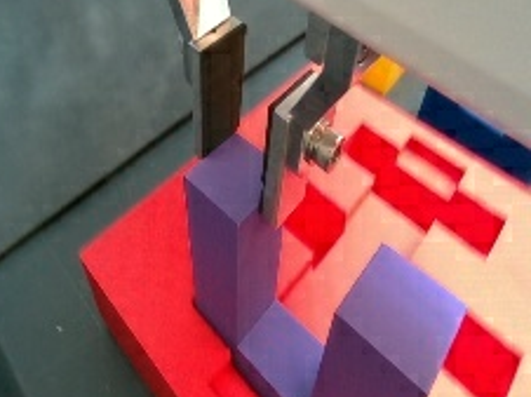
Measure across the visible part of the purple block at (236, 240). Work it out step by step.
Real size: about 4.0 cm
Opposite edges: (190, 245), (279, 237)
Size in the image = sqrt((279 - 190)^2 + (245 - 237)^2) = 89 px
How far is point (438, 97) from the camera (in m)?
0.33
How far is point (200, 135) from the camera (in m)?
0.15
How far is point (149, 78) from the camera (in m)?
0.33
